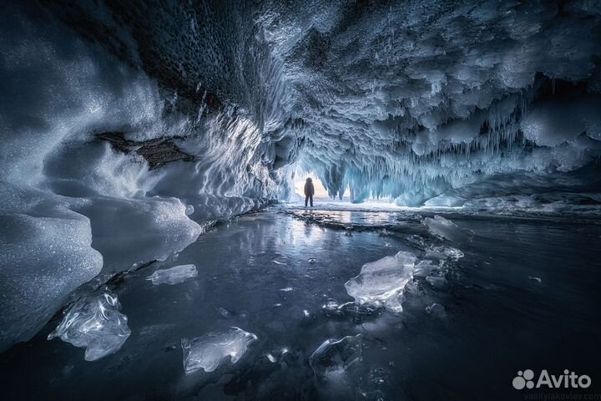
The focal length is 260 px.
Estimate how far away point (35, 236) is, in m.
0.819
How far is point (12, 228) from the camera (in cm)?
80.3
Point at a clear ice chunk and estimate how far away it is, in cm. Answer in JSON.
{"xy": [94, 326], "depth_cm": 83.1}
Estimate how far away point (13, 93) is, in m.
1.000
